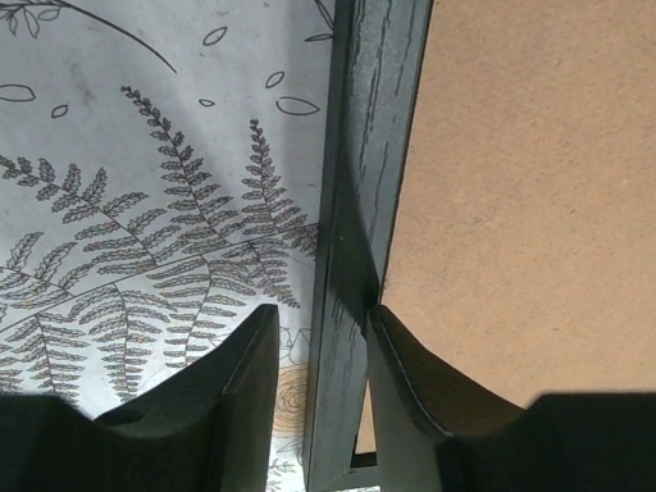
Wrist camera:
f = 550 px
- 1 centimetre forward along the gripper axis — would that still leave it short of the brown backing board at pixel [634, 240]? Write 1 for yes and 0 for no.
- 1
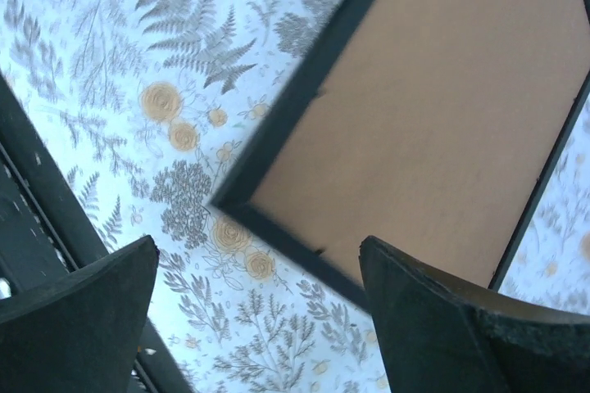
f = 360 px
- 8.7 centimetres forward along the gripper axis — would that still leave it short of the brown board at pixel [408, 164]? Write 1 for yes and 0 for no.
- 1
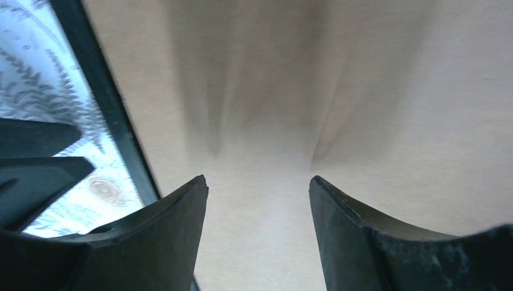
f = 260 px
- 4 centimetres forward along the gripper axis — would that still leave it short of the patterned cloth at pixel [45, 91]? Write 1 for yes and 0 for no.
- 1
